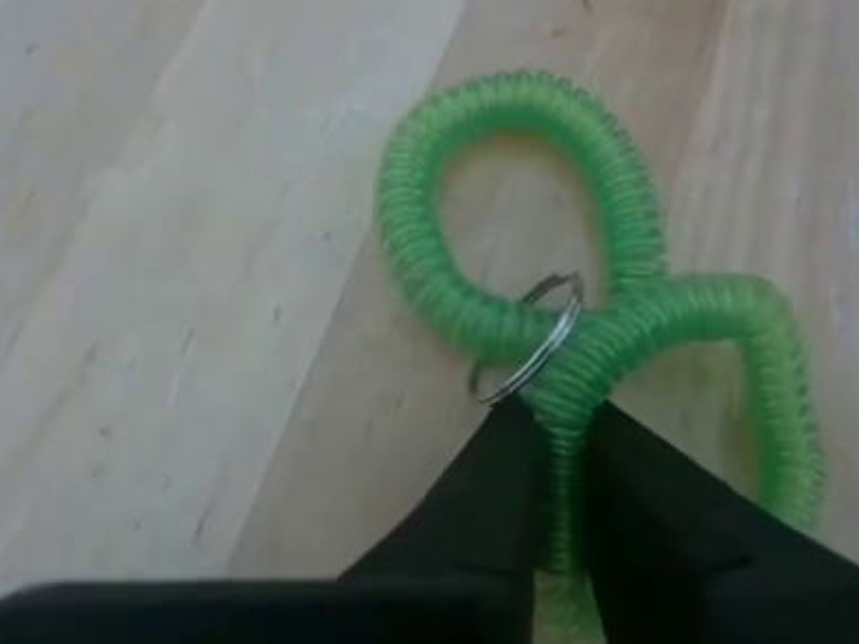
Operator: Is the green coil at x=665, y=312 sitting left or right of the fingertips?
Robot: Right
